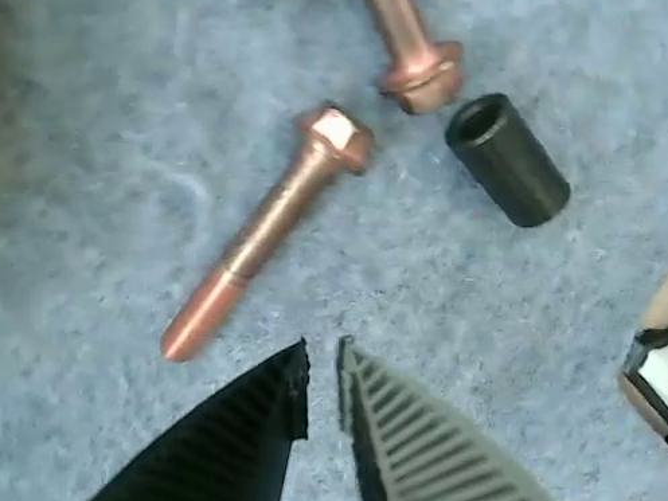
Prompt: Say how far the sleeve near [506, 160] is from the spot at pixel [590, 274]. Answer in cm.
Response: 7 cm

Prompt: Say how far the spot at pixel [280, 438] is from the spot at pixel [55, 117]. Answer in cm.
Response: 8 cm

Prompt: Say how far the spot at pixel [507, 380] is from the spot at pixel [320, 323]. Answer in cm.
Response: 7 cm

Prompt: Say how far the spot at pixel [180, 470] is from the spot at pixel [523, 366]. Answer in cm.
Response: 14 cm

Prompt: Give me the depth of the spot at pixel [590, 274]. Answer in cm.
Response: 19 cm

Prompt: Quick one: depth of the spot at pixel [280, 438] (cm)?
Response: 11 cm

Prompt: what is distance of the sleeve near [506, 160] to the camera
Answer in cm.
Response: 15 cm

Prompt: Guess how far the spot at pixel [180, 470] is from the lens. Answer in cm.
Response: 9 cm

